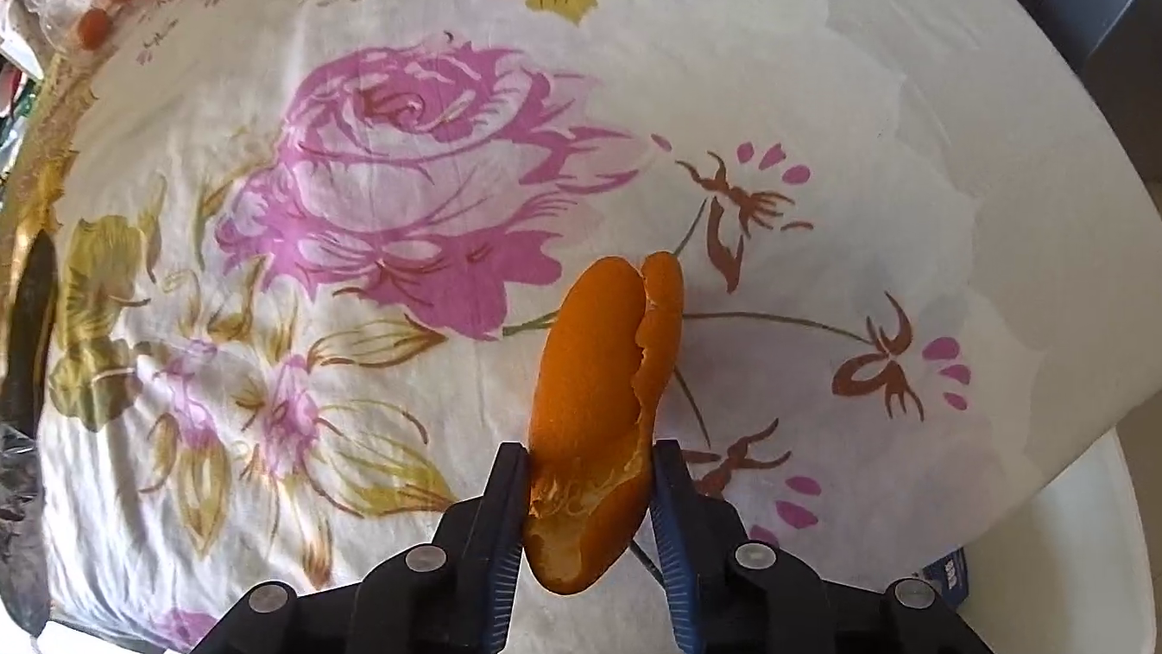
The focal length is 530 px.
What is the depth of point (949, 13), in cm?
18.1
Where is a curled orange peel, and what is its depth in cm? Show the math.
Location: (605, 372)
Edges: (531, 406), (653, 431)
Apparent size = sqrt((653 - 531)^2 + (431 - 406)^2) = 125 px
Real size: about 2.8 cm
Depth = focal length * real size / apparent size = 530 * 2.8 / 125 = 11.9 cm
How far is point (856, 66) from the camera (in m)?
0.175
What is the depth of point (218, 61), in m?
0.225
